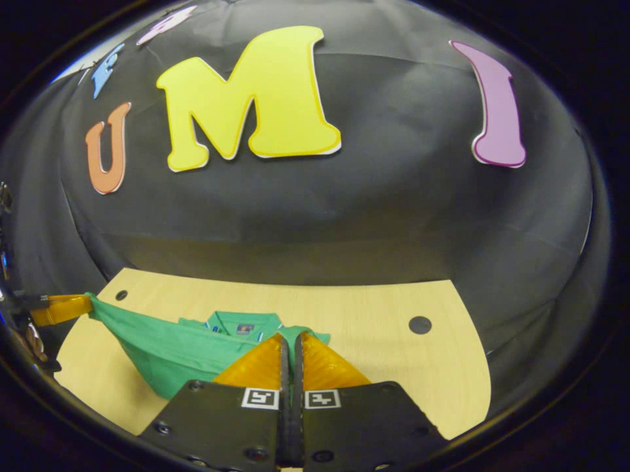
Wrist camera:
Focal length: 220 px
Input: camera to point column 199, row 92 distance pls
Give it in cm. Reply in plain English.
Output: From where the picture was taken, point column 199, row 92 is about 24.7 cm away.
Input: For the log: distance between point column 426, row 366 and point column 199, row 92? Give it in cm. Reply in plain English.
Output: The distance of point column 426, row 366 from point column 199, row 92 is about 72.0 cm.
Input: Could you estimate how far point column 163, row 298 is from the camera? Give it in cm. Reply in plain English.
Output: Point column 163, row 298 sits 45.7 cm from the camera.
Input: For this image, determine the depth of point column 262, row 173. Give it in cm. Reply in plain English.
Output: From where the picture was taken, point column 262, row 173 is about 33.3 cm away.
Input: Tell me the distance from the camera to point column 377, row 292. Give it in cm. Reply in plain English.
Output: From the viewpoint of this photo, point column 377, row 292 is 49.2 cm away.
Input: I'd like the distance from the camera to point column 426, row 366. Give it in cm. Reply in plain English.
Output: Relative to the camera, point column 426, row 366 sits at a depth of 28.9 cm.
